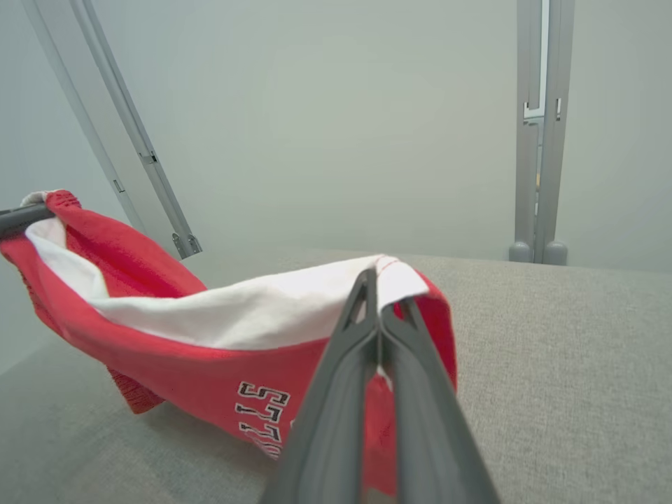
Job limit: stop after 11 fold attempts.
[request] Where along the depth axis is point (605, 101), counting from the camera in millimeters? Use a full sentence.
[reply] The distance from the camera to point (605, 101) comes out to 499mm.
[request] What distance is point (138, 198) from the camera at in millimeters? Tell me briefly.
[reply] The estimated depth of point (138, 198) from the camera is 1066mm.
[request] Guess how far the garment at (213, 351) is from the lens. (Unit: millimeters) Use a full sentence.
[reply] The z-distance from the camera to the garment at (213, 351) is 147mm.
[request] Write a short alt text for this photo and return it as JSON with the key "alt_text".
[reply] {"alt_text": "Red and white fabric stretched between two grippers over a grey surface"}
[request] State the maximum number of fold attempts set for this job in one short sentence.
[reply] The limit is 11 fold attempts.
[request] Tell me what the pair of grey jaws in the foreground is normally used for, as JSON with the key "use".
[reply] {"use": "grasping and holding objects"}
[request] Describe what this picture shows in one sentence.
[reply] A red and white piece of fabric with dark-outlined lettering is held up at two points by grippers above a grey surface, with pale panels and grey posts behind it.
